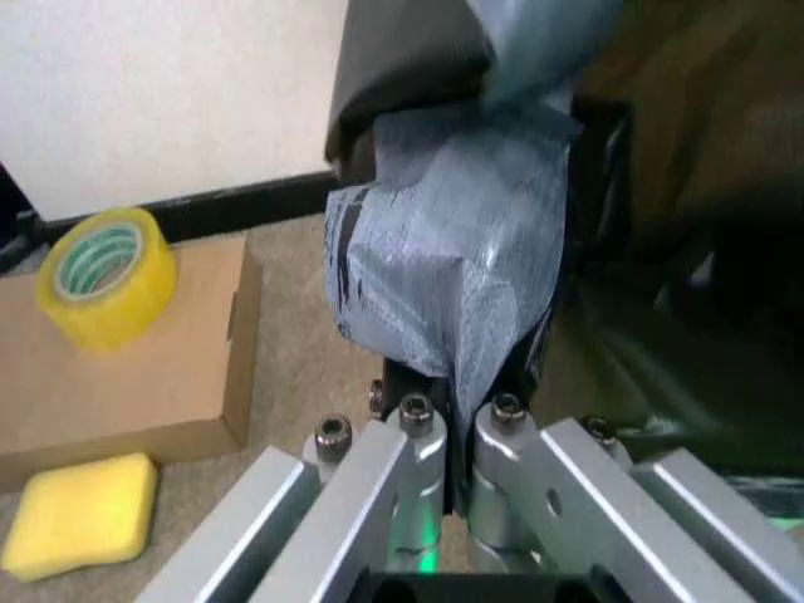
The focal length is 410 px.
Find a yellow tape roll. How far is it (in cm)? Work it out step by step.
Pixel: (121, 302)
Endpoints: (68, 232), (152, 321)
Apparent span = √((152 - 68)² + (321 - 232)²) = 122 px
True span ≈ 13.2 cm
Distance = focal length × true span / apparent span = 410 × 13.2 / 122 = 44.4 cm
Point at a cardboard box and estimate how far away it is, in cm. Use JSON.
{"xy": [168, 396], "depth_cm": 39.6}
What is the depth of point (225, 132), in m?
0.499
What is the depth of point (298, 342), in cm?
49.5
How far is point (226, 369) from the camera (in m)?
0.411
